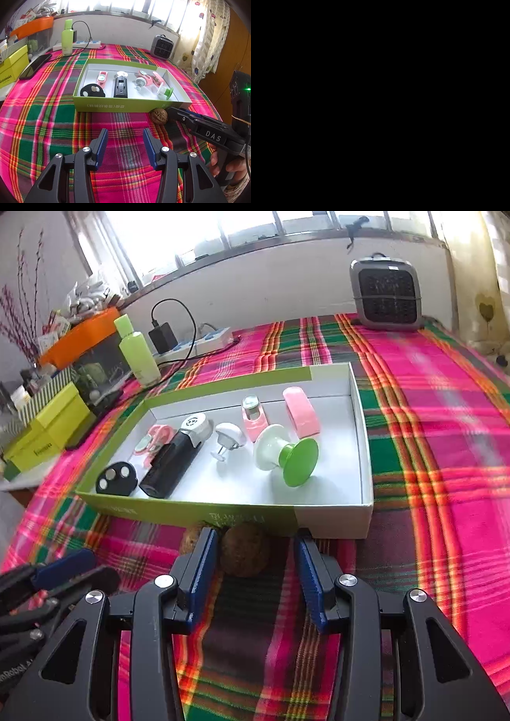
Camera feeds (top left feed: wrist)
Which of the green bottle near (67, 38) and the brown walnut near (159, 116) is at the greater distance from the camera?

The green bottle.

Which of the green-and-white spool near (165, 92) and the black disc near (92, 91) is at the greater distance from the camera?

The green-and-white spool.

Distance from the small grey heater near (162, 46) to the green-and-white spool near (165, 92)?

Estimated: 35.6 centimetres.

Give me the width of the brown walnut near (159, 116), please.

About 3.1 centimetres, judging by the image.

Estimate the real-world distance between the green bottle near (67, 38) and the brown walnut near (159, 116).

approx 39.8 centimetres

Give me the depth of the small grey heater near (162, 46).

Approximately 40.9 centimetres.

